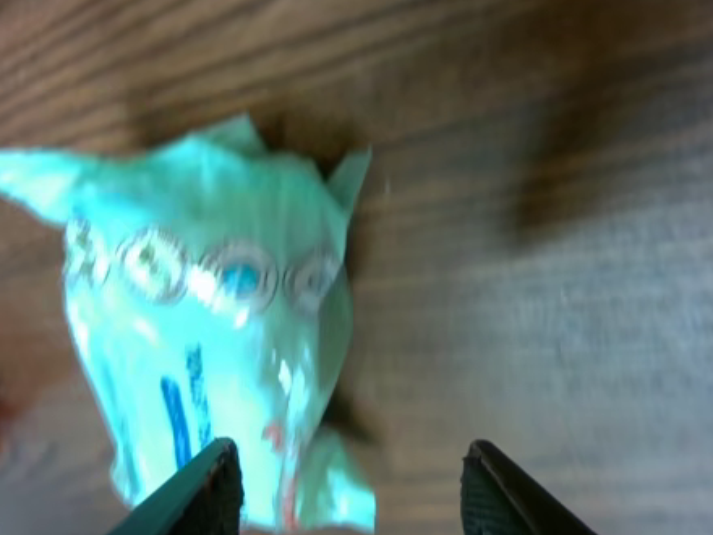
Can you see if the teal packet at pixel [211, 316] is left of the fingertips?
yes

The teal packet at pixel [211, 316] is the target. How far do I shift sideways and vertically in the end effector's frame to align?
left by 1.0 inches, up by 0.9 inches

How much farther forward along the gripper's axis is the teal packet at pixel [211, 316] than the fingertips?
~0.5 inches

